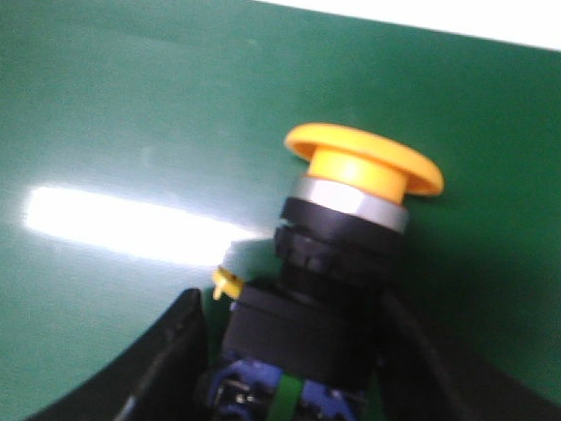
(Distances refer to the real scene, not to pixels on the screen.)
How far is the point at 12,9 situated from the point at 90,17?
0.024 metres

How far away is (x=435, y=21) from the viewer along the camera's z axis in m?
0.158

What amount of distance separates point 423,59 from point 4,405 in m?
0.152

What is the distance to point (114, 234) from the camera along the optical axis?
13.7cm

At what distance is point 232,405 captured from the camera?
81 mm

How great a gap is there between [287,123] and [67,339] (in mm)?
86

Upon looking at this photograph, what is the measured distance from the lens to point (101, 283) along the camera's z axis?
0.445ft

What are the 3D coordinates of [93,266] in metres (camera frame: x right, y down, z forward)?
(-0.053, 0.016, 0.136)

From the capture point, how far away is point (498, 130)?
0.137 meters

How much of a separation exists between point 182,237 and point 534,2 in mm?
139

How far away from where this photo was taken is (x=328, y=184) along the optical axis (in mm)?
104

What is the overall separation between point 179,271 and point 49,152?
52 millimetres

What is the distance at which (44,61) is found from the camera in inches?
5.63

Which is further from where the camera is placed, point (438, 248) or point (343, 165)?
point (438, 248)

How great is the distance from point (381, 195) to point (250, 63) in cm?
6.2

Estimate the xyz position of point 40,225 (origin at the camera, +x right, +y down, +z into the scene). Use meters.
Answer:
(-0.068, 0.004, 0.138)

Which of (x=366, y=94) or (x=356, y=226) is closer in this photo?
(x=356, y=226)

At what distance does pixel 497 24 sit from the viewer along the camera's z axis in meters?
0.158

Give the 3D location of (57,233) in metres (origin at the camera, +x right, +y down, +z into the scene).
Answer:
(-0.063, 0.007, 0.137)

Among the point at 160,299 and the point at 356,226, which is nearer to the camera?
the point at 356,226

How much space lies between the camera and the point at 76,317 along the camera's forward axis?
135 millimetres
